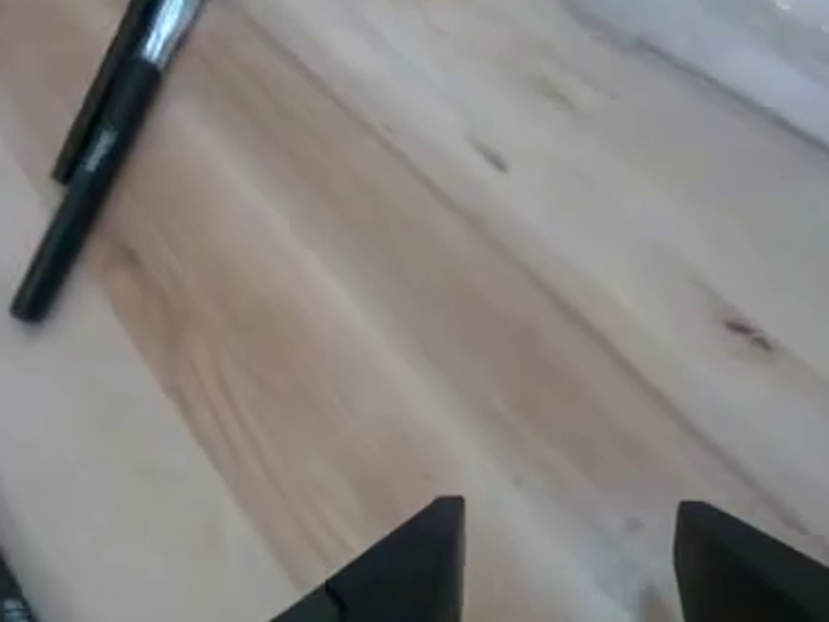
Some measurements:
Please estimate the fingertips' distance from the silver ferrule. 18.3 cm
